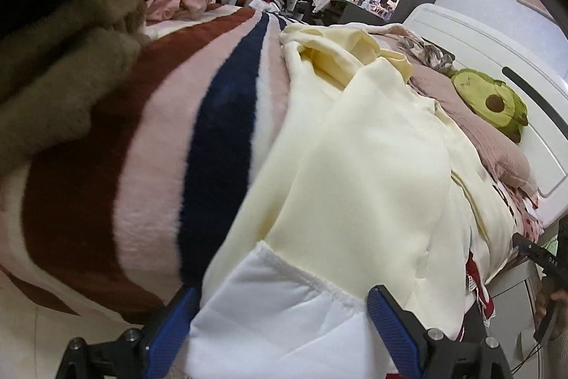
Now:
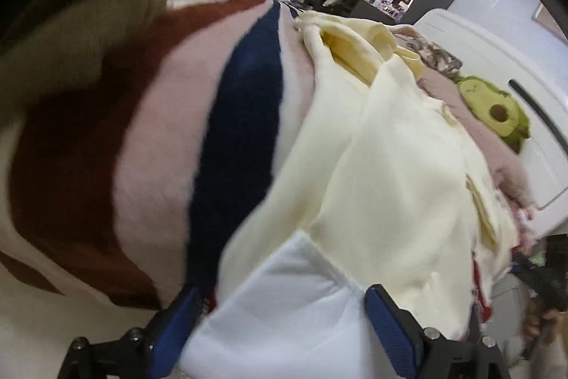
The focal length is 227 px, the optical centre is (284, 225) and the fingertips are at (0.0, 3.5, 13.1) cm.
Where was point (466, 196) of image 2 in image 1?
[456, 194]
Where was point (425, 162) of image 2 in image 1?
[402, 164]
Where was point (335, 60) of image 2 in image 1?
[318, 74]
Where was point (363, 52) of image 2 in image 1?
[342, 63]
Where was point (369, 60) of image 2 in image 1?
[349, 70]
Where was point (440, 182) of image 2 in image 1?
[421, 182]
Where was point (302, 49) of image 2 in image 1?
[283, 67]
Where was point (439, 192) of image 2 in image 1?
[421, 193]
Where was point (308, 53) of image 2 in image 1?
[287, 71]
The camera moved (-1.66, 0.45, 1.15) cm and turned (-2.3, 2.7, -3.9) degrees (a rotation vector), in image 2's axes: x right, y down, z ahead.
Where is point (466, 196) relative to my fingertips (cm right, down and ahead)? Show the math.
In image 1: (456, 194)
Lens distortion: too large to triangulate
Depth by eye ≈ 16.5 cm
Right of the camera ≈ 17.6 cm
Down from the camera ≈ -2.8 cm
From the fingertips = (right, down, depth) - fingertips = (17.6, -2.8, 16.5) - (0.0, 3.5, 13.1) = (17.6, -6.3, 3.4) cm
Between the fingers? no
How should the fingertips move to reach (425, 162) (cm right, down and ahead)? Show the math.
In image 1: (402, 164)
Lens distortion: too large to triangulate
Depth by eye ≈ 13.7 cm
Right of the camera ≈ 10.2 cm
Down from the camera ≈ -4.5 cm
From the fingertips = (right, down, depth) - fingertips = (10.2, -4.5, 13.7) - (0.0, 3.5, 13.1) = (10.2, -8.0, 0.6) cm
Between the fingers? no
